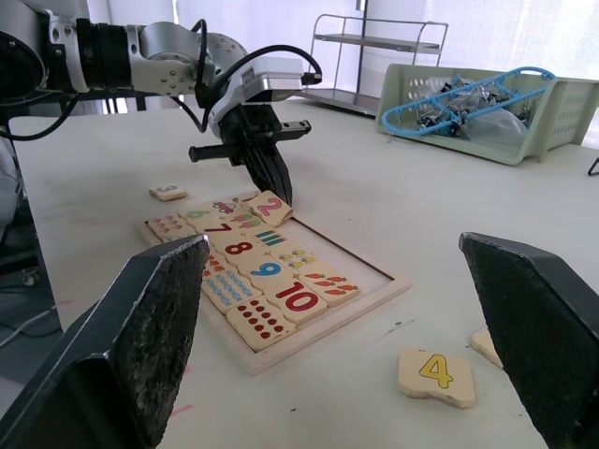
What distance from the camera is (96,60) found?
33.8cm

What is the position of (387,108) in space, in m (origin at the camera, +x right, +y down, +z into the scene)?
(0.159, -0.200, 0.637)

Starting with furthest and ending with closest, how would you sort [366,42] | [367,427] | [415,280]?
1. [366,42]
2. [415,280]
3. [367,427]

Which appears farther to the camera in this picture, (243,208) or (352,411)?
(243,208)

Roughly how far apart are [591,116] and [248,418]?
0.721 metres

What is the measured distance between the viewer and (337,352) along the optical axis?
0.658ft

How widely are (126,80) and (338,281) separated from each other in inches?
11.27

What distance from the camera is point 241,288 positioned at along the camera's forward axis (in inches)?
9.44

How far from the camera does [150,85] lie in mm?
367

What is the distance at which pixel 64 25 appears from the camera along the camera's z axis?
0.324m

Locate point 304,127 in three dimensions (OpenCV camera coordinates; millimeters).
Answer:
(8, -97, 373)

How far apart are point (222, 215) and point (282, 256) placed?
0.087 meters

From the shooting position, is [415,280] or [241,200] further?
[241,200]

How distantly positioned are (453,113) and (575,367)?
0.604 m

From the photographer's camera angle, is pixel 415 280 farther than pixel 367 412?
Yes

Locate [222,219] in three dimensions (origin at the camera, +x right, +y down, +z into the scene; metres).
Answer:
(-0.066, -0.004, 0.326)

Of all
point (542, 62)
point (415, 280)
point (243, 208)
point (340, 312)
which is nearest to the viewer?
point (340, 312)

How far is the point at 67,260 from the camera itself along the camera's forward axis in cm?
27.4

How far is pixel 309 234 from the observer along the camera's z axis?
31.4 cm

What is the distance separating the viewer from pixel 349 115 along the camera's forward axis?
0.776 metres

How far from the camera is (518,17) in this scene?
711mm

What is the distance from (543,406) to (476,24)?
907 millimetres
